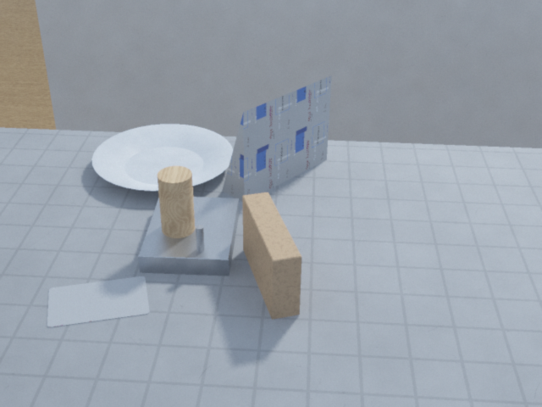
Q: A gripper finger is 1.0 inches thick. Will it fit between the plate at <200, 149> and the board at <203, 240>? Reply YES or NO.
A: NO
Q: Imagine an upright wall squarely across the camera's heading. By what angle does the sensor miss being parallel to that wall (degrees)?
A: 32
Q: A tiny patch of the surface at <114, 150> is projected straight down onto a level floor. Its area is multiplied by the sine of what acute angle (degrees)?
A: 69
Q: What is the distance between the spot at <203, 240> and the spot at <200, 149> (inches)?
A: 9.0
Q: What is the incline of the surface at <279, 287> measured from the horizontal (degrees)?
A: 90
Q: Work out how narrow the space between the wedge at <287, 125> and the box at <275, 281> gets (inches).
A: 3.4
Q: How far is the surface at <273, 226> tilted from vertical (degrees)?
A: 90
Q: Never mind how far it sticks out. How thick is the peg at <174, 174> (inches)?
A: 1.3
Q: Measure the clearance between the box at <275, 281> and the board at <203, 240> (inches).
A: 0.4
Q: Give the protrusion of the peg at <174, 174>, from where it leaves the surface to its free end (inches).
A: 2.4
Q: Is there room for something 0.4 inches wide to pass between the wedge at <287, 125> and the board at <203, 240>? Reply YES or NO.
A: YES
